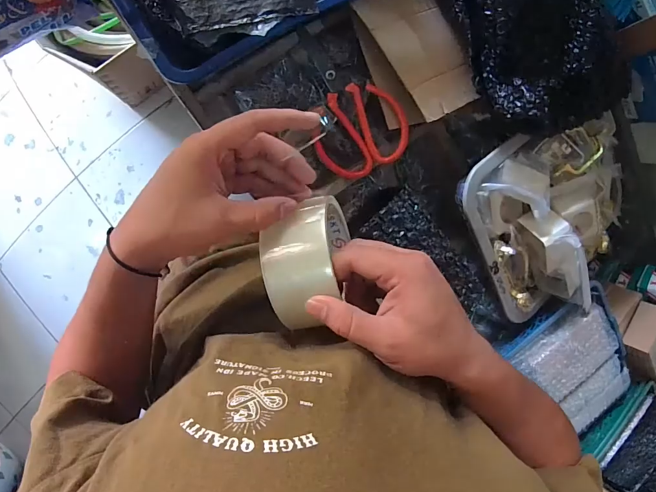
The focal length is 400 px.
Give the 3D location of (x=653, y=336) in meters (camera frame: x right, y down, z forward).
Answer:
(0.503, 0.121, 0.448)

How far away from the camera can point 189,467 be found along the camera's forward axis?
0.141m

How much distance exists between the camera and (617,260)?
1.936ft

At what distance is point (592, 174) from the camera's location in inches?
16.94

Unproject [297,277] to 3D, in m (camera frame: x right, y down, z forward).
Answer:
(-0.020, 0.020, 0.255)

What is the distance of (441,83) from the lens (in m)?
0.405

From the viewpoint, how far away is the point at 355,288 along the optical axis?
10.99 inches

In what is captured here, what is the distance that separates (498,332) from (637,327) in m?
0.241

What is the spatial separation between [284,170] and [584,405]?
0.540 metres

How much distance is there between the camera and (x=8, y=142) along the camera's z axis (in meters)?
0.930

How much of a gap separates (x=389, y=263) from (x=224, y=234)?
10.2cm

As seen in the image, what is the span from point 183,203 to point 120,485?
15.8 cm

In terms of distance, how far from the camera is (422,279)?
9.22 inches

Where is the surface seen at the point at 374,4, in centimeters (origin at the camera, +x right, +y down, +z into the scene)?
(4.9, -26.6, 37.6)

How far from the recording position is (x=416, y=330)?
230 mm

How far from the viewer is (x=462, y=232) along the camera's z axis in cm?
51.1
